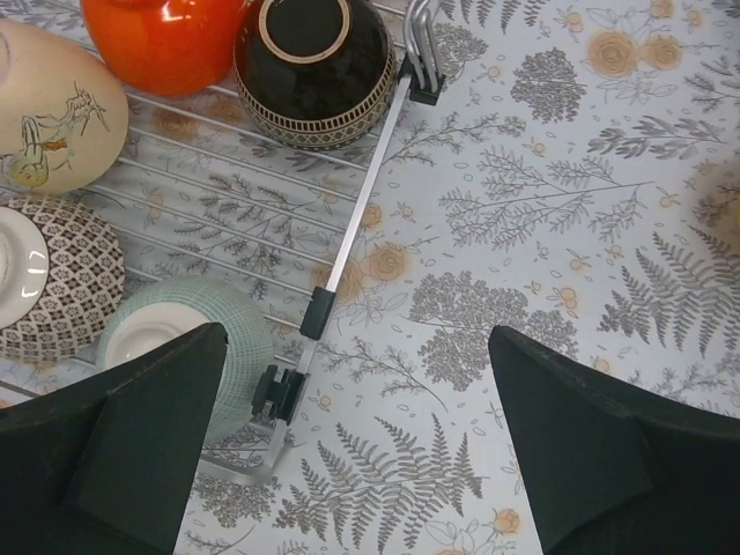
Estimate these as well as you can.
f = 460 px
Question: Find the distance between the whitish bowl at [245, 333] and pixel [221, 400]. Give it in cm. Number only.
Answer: 4.1

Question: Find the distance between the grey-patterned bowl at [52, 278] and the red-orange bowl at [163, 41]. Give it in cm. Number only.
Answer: 16.1

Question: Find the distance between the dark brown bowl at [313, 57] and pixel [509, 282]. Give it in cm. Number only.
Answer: 21.1

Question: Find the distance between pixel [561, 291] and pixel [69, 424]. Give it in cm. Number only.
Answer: 34.0

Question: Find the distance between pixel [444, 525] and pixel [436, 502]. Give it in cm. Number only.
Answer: 1.8

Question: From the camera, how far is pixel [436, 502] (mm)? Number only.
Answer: 334

